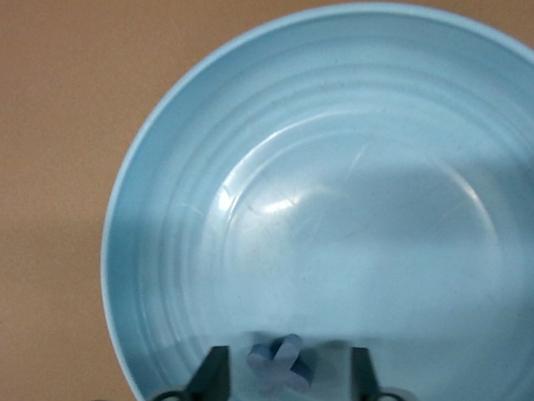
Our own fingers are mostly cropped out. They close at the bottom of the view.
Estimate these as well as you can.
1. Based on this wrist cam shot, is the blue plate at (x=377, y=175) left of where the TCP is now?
No.
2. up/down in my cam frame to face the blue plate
Up.
